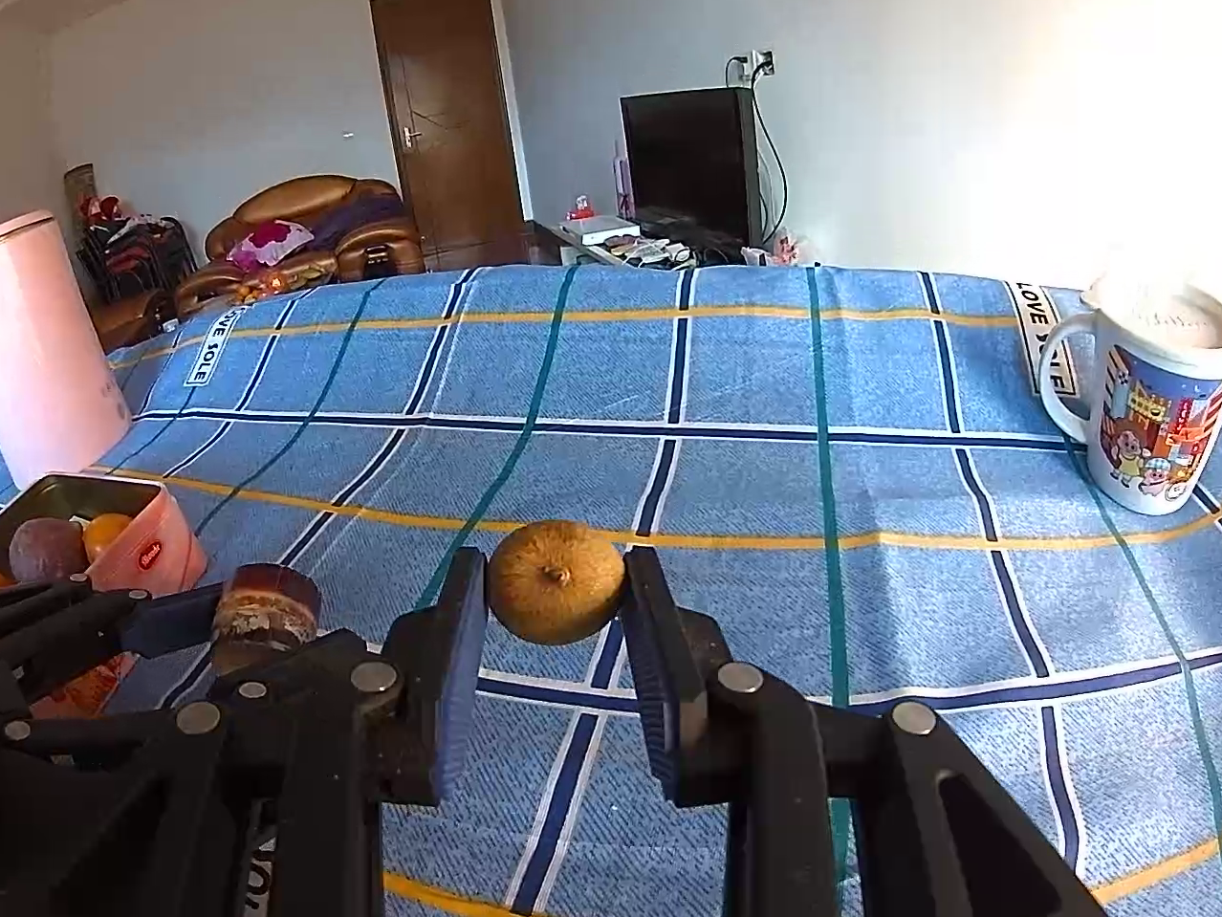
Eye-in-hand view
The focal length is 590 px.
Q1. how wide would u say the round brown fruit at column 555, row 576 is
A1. 2.6 cm.

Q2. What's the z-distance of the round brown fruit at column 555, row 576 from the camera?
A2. 10.6 cm.

